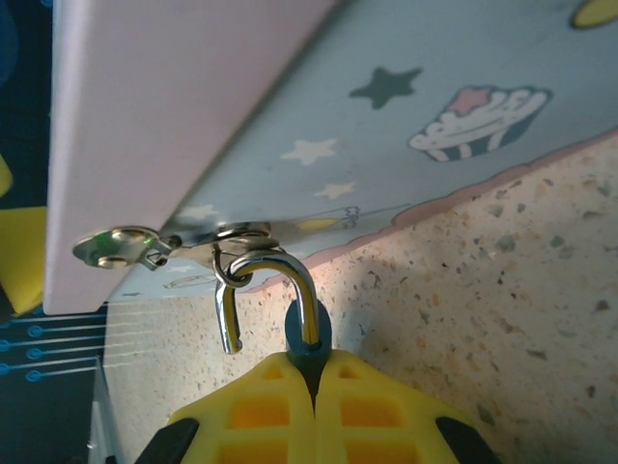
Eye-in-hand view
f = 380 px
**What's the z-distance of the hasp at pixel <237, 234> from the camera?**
7.9 cm

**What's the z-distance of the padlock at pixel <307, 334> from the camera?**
8.6 cm

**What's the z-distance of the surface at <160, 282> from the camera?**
11.9 cm

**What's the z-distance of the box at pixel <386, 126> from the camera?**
5.1 cm

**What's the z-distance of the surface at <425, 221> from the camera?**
9.1 cm

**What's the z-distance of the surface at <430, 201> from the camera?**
8.0 cm

